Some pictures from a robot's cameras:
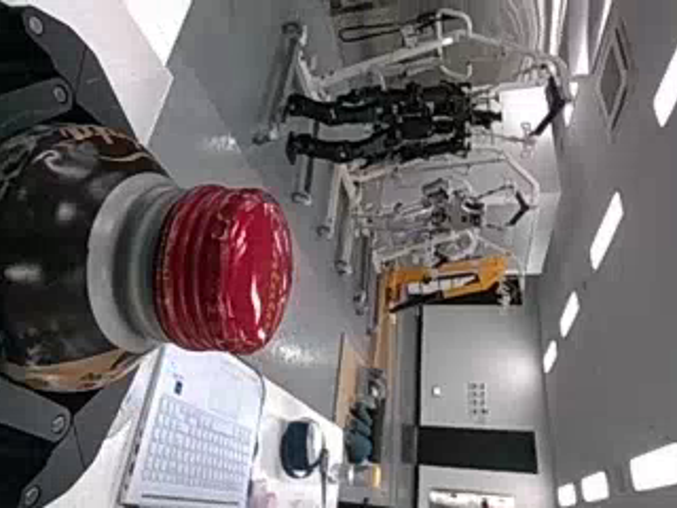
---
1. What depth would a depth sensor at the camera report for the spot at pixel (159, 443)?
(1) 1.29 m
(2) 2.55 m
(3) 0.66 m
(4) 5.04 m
3
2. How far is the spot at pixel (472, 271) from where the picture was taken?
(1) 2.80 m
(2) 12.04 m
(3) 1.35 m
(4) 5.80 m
4
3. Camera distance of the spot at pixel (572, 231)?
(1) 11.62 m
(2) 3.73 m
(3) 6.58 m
3
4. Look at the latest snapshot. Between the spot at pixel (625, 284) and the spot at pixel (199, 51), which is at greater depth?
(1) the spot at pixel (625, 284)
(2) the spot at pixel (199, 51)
1
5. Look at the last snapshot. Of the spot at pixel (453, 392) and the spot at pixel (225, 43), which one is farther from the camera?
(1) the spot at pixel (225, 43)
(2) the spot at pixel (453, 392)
2
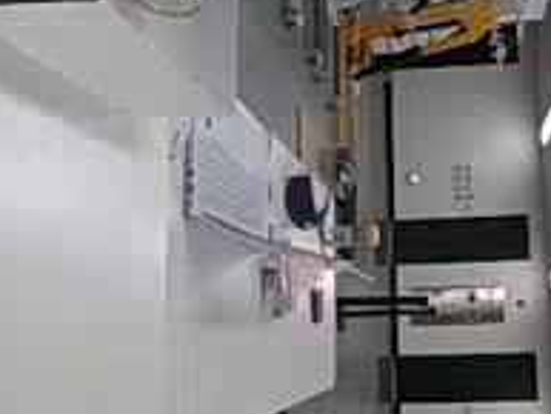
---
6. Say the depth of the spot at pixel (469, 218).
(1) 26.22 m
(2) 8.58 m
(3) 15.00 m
2
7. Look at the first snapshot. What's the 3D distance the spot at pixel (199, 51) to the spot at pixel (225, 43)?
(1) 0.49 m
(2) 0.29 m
2
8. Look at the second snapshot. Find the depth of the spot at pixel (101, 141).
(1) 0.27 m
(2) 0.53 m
2
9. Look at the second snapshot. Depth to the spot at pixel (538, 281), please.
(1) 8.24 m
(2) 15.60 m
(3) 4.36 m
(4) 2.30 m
1
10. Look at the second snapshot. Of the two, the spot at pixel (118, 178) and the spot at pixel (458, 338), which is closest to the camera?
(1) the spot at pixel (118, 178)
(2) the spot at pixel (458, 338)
1
